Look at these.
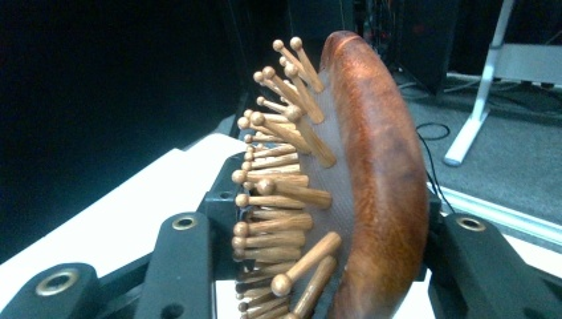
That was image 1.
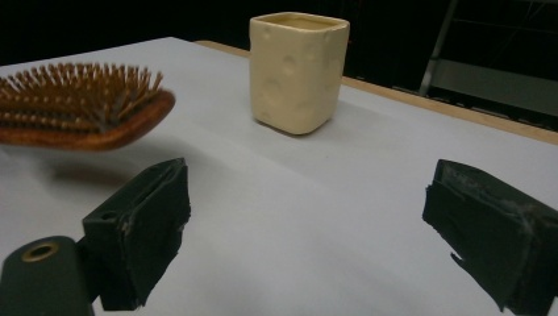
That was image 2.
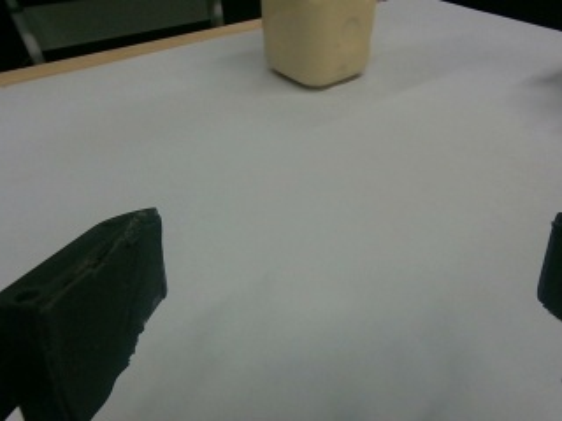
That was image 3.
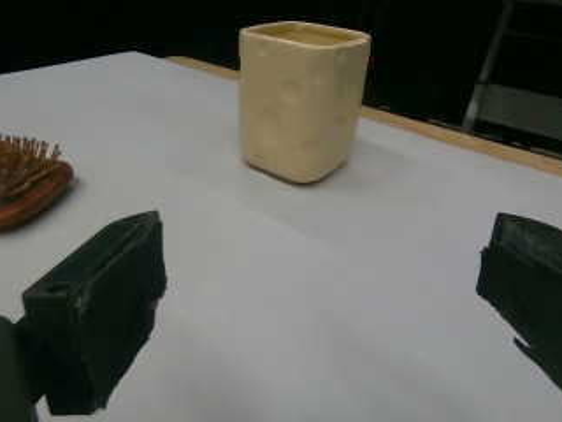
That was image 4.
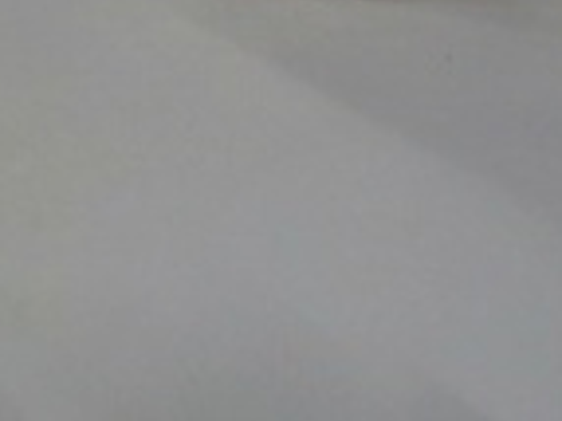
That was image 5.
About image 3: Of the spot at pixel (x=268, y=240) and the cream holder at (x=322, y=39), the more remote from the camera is the cream holder at (x=322, y=39).
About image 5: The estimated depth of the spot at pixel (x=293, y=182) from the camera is 0.21 meters.
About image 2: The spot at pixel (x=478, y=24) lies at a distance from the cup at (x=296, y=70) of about 1.61 meters.
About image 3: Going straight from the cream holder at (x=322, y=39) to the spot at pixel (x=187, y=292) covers 0.24 meters.
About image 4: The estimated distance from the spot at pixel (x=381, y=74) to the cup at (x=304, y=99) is 1.71 meters.
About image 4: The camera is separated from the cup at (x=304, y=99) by 0.27 meters.
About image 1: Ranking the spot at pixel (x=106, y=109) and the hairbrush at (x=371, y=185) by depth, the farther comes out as the spot at pixel (x=106, y=109).
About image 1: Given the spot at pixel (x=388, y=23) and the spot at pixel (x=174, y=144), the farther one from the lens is the spot at pixel (x=388, y=23).
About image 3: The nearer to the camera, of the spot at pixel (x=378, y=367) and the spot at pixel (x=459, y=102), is the spot at pixel (x=378, y=367).
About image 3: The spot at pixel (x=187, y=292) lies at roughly 0.19 meters from the camera.
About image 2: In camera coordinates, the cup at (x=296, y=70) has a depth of 0.27 meters.
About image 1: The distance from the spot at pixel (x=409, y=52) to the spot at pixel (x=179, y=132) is 1.36 meters.
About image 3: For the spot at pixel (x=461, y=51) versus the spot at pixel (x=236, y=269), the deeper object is the spot at pixel (x=461, y=51).
